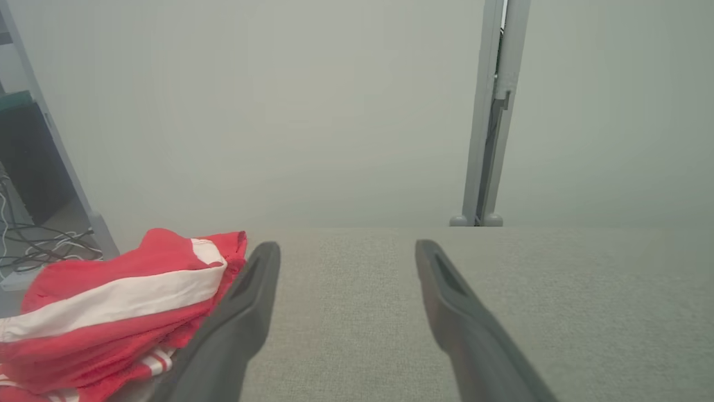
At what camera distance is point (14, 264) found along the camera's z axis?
1097mm

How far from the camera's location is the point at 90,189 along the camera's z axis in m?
0.833

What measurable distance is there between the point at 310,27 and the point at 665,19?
597mm

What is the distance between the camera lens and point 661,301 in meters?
0.313

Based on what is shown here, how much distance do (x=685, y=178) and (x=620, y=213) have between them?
130mm

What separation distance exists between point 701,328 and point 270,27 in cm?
70.5

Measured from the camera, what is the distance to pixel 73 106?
73.2 centimetres

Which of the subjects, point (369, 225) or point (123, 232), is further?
point (123, 232)

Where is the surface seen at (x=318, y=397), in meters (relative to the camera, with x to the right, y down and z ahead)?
(-0.028, 0.143, 0.248)

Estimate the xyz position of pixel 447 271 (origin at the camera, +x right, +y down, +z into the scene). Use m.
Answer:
(0.023, 0.018, 0.090)

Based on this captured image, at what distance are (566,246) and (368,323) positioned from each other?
0.269 meters

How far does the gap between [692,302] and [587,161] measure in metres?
0.429

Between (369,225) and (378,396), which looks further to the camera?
(369,225)

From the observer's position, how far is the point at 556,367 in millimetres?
256

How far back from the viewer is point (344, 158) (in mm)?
724

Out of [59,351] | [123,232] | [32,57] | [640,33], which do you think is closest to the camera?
[59,351]

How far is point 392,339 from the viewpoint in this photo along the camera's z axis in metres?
0.291

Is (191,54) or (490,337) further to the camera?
(191,54)

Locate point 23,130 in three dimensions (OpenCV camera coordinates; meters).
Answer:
(-1.314, -0.279, 1.287)

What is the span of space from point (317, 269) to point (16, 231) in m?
1.465

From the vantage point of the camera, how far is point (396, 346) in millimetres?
284

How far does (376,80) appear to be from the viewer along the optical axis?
0.645m

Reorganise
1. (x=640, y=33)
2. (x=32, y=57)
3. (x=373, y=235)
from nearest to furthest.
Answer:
(x=373, y=235), (x=640, y=33), (x=32, y=57)
